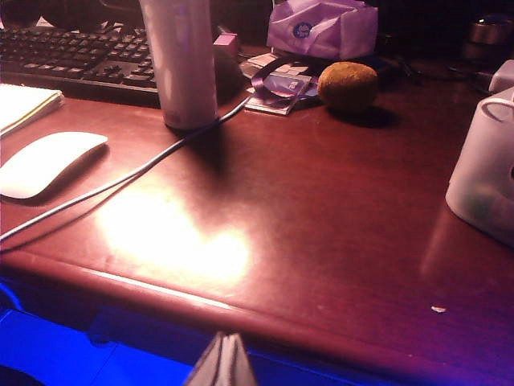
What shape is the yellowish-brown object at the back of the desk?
Rounded, slightly oval
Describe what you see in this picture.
A shiny reddish-brown desk holds a keyboard, a white mouse, a tall cup-like container, a purple packet, a yellowish-brown fruit-like object and a white container, with a cable running across it.
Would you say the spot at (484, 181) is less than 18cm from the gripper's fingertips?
nope
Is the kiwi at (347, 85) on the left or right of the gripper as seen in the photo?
right
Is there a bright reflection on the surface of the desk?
Yes, light is reflecting brightly off the desk.
